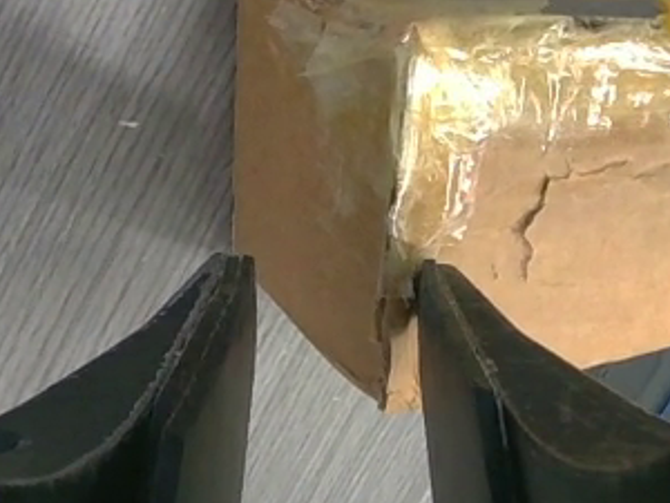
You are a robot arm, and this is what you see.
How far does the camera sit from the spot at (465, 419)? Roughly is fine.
9 cm.
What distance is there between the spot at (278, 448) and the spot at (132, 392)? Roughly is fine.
16 cm.
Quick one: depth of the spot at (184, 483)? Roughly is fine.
8 cm.
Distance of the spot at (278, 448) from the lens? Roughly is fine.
25 cm.
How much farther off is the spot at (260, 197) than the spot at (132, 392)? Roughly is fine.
10 cm.
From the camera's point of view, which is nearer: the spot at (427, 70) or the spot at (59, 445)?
The spot at (59, 445).
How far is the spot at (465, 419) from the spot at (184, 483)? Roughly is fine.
3 cm.
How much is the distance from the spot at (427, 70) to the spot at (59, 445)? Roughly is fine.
8 cm.
